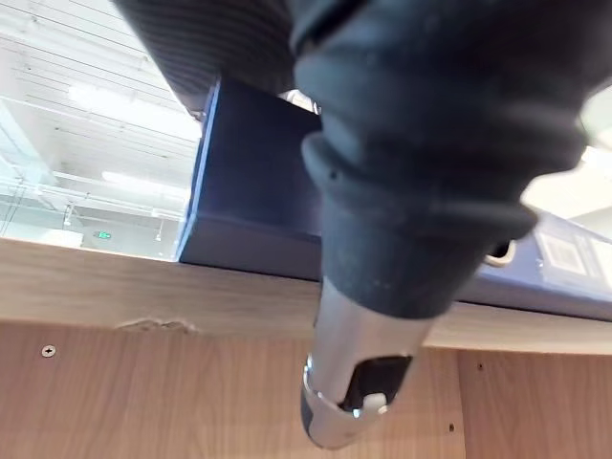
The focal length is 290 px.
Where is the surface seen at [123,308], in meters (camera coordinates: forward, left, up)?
(0.084, 0.055, -0.020)

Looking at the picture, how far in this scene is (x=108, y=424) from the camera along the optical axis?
0.252 m

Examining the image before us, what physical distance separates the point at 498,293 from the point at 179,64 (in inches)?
6.06

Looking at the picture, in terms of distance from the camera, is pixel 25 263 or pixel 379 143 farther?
pixel 25 263

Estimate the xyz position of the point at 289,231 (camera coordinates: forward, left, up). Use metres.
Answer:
(0.071, 0.006, 0.002)

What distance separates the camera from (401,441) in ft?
1.190

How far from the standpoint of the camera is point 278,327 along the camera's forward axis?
87 mm

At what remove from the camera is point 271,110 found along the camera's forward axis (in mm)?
81

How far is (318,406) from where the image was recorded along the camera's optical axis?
0.077 m

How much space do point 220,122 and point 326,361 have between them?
64 mm

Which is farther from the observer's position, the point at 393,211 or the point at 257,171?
the point at 257,171

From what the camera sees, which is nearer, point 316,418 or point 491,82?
point 491,82

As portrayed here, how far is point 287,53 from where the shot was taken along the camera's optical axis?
0.246 ft

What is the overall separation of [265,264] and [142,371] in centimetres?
25.8

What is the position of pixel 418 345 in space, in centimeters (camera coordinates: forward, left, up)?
(6.5, -2.3, -2.4)

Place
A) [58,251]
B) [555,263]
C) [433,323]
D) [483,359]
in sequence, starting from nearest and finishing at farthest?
[433,323]
[58,251]
[555,263]
[483,359]

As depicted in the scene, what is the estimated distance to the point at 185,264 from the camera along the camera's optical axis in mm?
92

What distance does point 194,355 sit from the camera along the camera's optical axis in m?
0.289

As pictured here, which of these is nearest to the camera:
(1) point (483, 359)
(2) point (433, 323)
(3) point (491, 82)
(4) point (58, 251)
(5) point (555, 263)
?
(3) point (491, 82)

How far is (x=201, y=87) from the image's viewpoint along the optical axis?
0.266 feet

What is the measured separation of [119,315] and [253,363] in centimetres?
25.2

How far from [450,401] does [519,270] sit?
357 millimetres

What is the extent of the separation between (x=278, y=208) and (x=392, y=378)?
4.9cm
